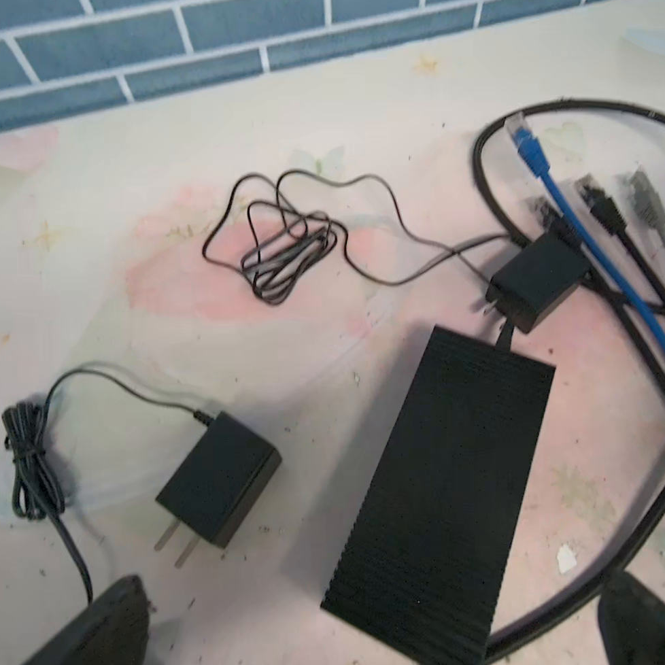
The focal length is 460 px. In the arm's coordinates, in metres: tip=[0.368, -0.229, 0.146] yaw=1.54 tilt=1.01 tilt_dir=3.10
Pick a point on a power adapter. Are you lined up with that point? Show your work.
Power adapter: pixel (217, 484)
Going straight down, the gripper lands at: (358, 609)
Error right in the picture ≈ -0.067 m
Error up in the picture ≈ 0.048 m
Picture right, in the arm's axes = (cos(yaw), sin(yaw)) = (cos(1.54), sin(1.54)) = (0.031, 1.000)
Picture up, in the arm's axes = (-sin(yaw), cos(yaw)) = (-1.000, 0.031)
Move = error right * picture right + error up * picture up = -0.067 * (0.031, 1.000) + 0.048 * (-1.000, 0.031) = (-0.050, -0.066) m
Target = tip + move = (0.368, -0.229) + (-0.050, -0.066) = (0.318, -0.295) m
Length of the move = sqrt((-0.050)^2 + (-0.066)^2) = 0.083 m
Lined up (within 0.02 m)? 0.083 >= 0.02, so no
